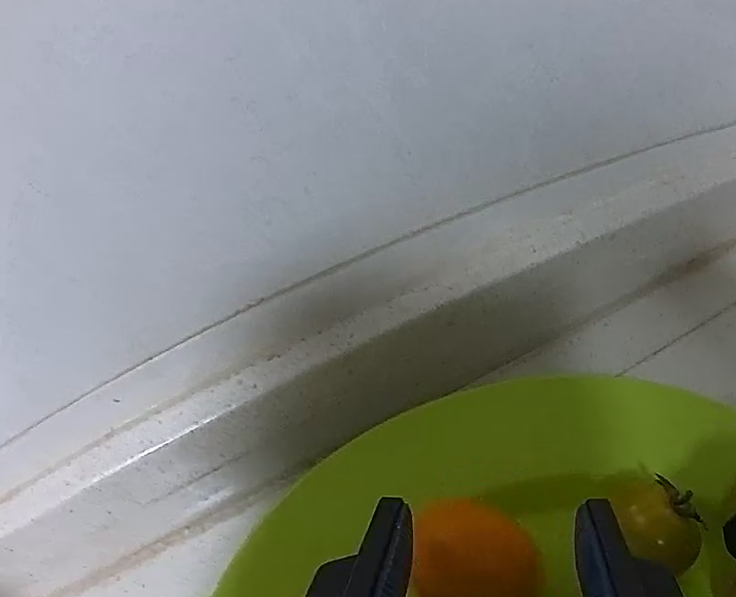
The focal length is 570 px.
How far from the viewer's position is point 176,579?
0.173 m

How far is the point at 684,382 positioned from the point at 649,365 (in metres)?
0.016

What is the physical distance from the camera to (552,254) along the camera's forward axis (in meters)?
0.189

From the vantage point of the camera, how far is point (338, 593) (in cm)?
8.6

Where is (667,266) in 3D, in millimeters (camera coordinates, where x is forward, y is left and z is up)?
(223, -129, 17)

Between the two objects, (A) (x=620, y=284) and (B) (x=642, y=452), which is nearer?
(B) (x=642, y=452)

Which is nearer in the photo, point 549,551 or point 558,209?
point 549,551

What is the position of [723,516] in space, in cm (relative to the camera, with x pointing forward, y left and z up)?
(13.6, -10.5, -6.5)

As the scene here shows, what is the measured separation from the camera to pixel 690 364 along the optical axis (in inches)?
7.60

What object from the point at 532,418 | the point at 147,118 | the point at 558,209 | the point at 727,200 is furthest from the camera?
the point at 727,200

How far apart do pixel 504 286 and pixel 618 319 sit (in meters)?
0.065

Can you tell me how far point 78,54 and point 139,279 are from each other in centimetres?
6.3

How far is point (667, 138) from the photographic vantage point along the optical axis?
0.650ft

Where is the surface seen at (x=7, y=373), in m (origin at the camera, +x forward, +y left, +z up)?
(0.140, 0.106, -0.017)

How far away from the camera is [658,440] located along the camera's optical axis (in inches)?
6.13

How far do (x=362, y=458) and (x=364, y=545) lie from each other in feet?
0.234

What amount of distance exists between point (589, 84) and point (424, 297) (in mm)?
90

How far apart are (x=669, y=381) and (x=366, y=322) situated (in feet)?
0.379

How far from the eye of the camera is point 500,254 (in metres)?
0.188

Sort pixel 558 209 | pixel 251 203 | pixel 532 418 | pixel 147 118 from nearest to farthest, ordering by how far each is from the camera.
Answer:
pixel 147 118
pixel 251 203
pixel 532 418
pixel 558 209

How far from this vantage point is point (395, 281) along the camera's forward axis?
0.181 metres

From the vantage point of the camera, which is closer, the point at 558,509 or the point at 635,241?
the point at 558,509

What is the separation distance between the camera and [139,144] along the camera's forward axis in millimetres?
126
